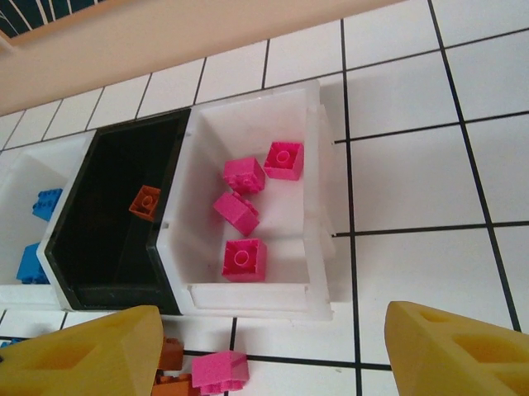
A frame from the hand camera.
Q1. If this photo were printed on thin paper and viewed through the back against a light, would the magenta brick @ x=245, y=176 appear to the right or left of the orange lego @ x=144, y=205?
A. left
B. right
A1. A. left

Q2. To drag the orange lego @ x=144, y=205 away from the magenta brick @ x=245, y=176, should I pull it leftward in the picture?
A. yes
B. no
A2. A. yes

